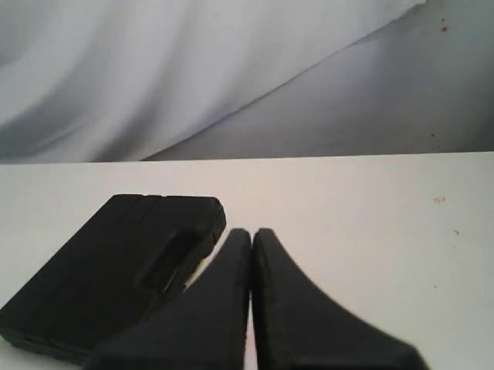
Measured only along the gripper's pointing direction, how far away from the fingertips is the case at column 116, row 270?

33 centimeters

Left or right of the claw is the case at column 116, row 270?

left

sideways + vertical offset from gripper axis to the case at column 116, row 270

left 17 centimeters, then down 23 centimeters

